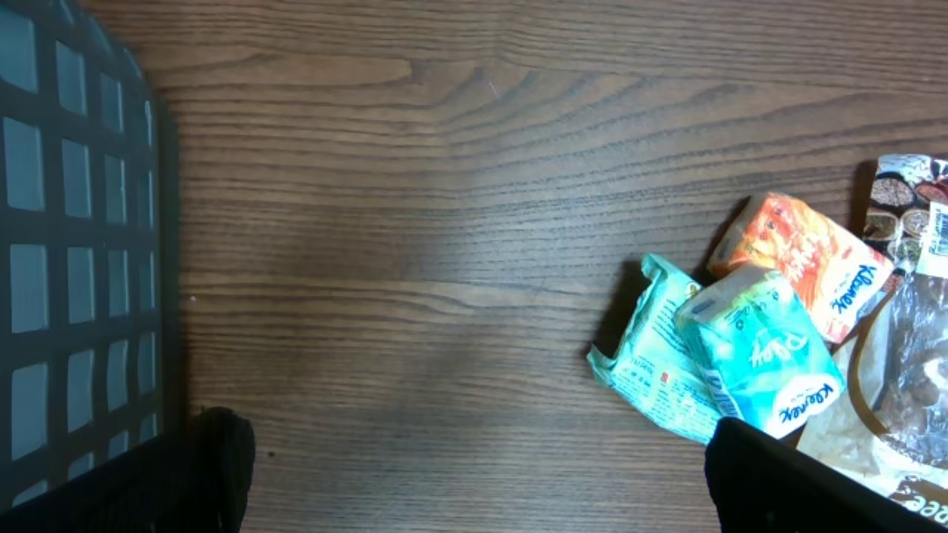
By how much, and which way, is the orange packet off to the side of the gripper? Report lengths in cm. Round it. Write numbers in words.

sixteen centimetres to the right

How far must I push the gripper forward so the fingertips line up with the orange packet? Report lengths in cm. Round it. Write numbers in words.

sixteen centimetres

